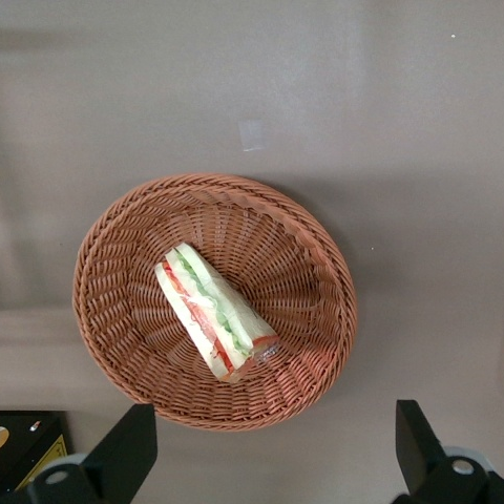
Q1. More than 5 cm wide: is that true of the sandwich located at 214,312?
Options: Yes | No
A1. Yes

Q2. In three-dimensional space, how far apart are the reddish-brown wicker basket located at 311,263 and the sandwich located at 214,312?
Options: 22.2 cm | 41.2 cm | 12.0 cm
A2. 12.0 cm

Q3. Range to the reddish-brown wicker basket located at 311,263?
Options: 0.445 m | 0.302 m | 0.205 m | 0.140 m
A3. 0.445 m

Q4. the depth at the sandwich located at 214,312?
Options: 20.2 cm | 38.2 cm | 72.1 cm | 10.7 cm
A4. 38.2 cm

